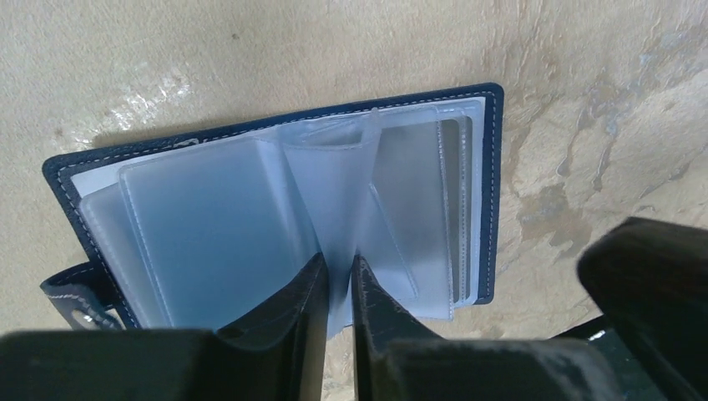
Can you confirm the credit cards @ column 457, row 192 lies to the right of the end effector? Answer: yes
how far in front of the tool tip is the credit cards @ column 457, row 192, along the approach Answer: 2.3 cm
